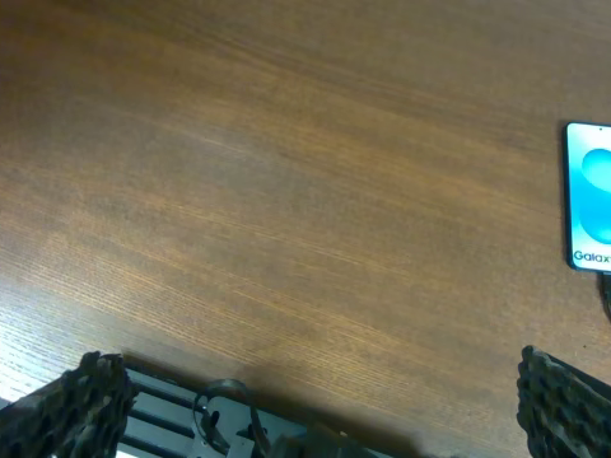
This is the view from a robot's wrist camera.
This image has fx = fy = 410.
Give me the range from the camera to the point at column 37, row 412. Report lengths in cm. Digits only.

7

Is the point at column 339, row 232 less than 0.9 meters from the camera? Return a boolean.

true

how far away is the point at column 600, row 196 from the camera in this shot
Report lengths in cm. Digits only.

40

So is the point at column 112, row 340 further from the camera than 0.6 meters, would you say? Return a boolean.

false

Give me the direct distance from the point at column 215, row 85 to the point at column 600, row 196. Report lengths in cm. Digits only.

41

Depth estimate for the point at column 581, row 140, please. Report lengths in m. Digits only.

0.41

